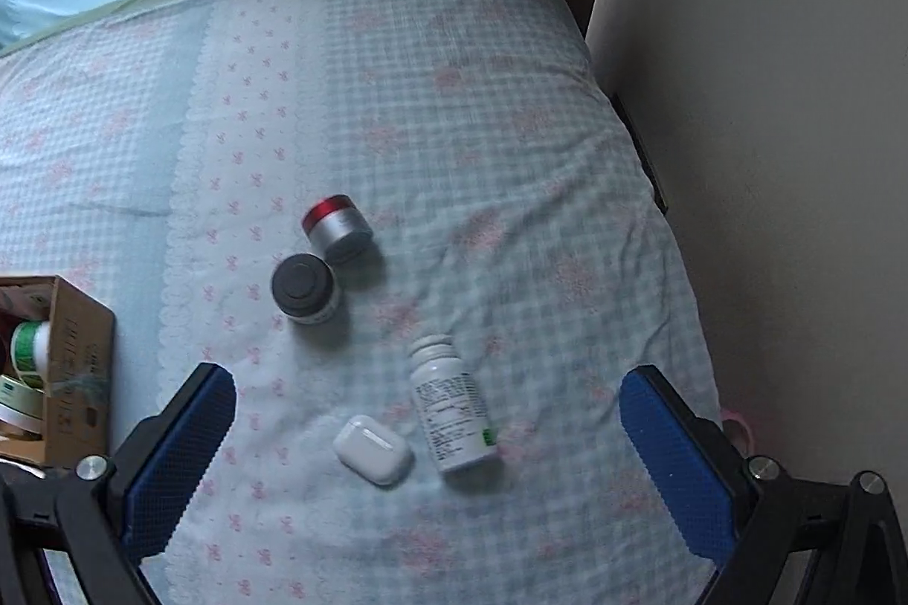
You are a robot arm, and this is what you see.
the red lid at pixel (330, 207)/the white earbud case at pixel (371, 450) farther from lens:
red lid
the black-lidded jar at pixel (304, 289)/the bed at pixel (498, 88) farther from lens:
bed
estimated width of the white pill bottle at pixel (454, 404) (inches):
1.9
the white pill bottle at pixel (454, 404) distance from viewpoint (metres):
0.319
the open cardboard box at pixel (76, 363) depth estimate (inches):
12.1
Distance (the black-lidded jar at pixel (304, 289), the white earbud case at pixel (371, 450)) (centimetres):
14.0
